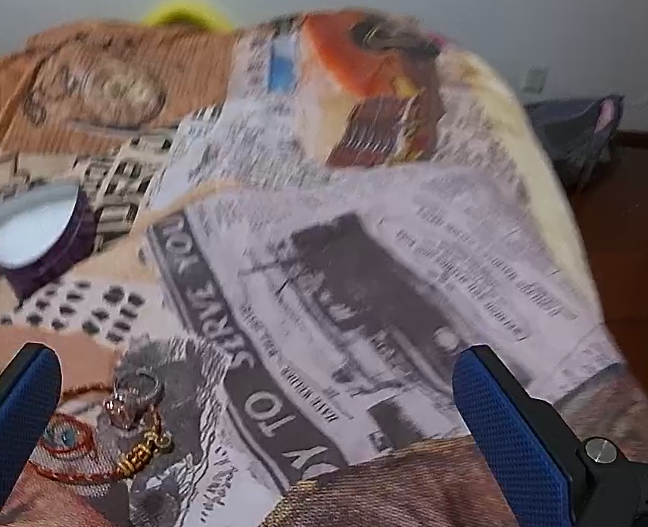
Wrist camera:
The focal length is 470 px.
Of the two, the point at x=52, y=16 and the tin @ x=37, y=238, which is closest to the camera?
Closer: the tin @ x=37, y=238
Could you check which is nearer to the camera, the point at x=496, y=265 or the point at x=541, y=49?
The point at x=496, y=265 is the nearer one.
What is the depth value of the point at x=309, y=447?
About 6.7 in from the camera.
